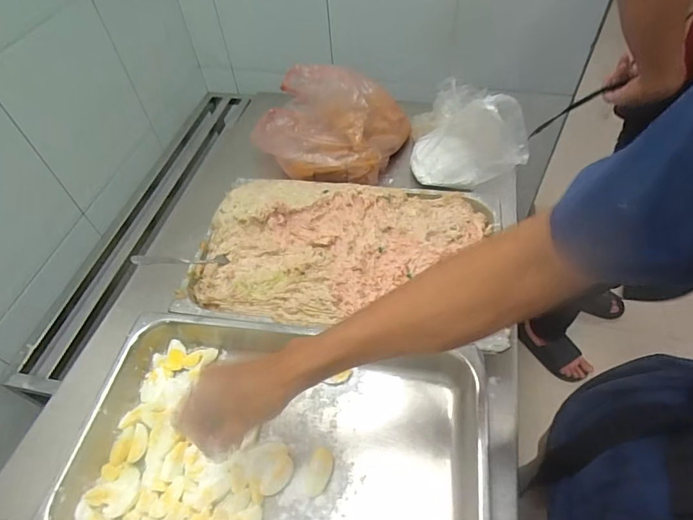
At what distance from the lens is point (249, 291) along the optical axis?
68.9cm

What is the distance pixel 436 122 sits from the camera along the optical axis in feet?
3.234

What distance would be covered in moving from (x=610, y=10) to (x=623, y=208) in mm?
1342

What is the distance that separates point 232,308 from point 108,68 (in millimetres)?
1048

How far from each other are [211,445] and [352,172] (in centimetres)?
60.7

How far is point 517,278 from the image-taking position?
0.369 meters

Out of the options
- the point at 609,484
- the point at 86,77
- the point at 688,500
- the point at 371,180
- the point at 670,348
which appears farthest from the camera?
the point at 670,348

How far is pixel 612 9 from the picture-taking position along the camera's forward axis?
4.127 feet

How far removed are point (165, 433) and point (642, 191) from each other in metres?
0.625

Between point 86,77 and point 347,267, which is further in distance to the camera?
point 86,77

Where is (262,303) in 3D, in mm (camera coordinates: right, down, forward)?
(-134, 69, 677)

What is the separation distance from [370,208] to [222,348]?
36.2cm

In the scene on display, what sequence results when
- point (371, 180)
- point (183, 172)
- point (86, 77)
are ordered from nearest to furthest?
point (371, 180), point (86, 77), point (183, 172)

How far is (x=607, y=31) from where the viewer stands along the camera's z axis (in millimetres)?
1311

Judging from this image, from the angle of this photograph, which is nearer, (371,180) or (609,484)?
(609,484)

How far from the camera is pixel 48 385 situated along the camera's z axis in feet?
3.580

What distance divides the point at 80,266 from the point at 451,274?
135.8 centimetres

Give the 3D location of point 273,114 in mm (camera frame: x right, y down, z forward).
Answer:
(-177, -356, 1038)

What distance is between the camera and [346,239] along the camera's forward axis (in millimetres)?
753

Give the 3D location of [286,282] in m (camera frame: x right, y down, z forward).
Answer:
(-0.101, 0.037, 0.708)

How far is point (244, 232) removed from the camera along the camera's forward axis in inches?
29.97

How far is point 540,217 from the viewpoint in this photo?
0.353 m
